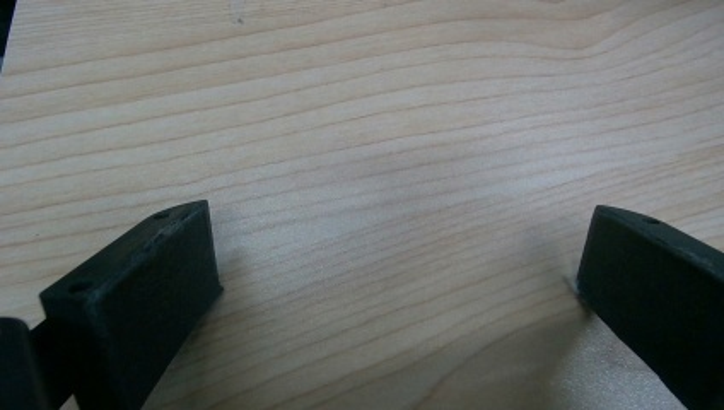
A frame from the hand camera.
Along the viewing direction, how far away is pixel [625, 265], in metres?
The camera is 0.071 metres from pixel [625, 265].

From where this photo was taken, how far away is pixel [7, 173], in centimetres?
Close to 11.2 centimetres.

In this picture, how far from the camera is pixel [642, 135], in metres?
Approximately 0.118 metres.

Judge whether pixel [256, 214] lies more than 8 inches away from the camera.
No.

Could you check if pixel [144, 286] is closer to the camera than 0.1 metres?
Yes.

